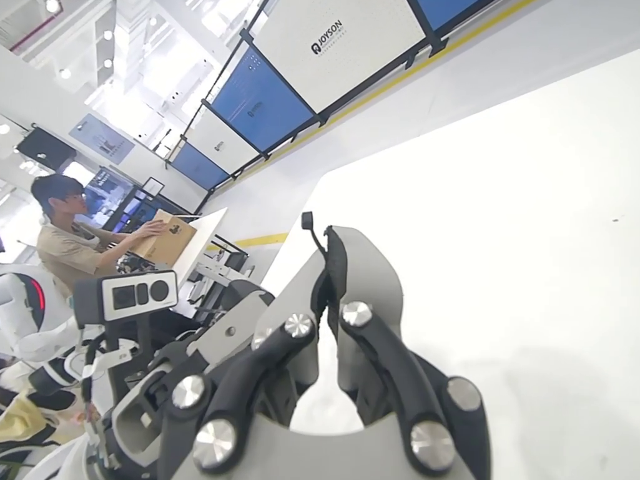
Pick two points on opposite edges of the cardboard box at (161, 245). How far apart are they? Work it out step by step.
Physical span ≈ 28.9 cm
Edge pixels: (150, 262), (179, 218)
Span in pixels = sqrt((179 - 150)^2 + (262 - 218)^2) = 53 px
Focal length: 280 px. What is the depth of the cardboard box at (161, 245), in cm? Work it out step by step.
Depth = focal length * physical span / span in pixels = 280 * 28.9 / 53 = 152.7 cm
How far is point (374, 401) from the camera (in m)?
0.081
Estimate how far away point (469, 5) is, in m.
1.825
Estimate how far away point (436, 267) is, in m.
0.334
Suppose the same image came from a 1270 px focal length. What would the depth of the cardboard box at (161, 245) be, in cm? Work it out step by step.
Depth = focal length * physical span / span in pixels = 1270 * 28.9 / 53 = 692.5 cm
